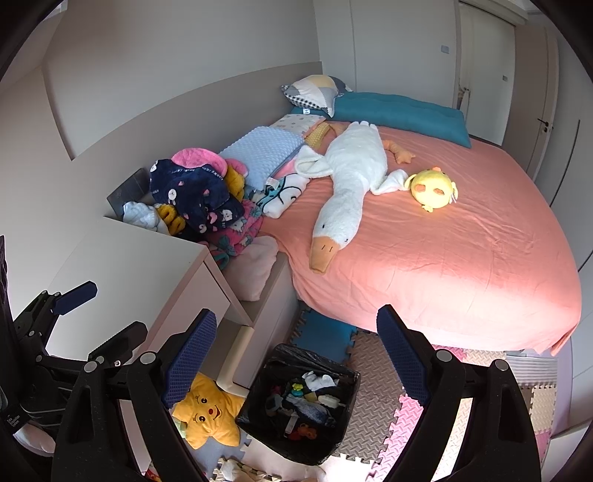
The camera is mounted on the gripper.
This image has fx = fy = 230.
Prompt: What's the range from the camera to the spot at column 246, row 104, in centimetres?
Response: 106.6 centimetres

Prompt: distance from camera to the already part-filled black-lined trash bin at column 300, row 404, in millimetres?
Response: 733 millimetres

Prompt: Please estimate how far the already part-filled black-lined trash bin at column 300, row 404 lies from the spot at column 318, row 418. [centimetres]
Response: 9.1 centimetres

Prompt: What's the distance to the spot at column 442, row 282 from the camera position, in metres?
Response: 0.611 metres

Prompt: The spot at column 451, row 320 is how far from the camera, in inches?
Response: 26.0 inches

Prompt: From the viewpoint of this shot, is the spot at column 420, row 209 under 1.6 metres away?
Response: yes

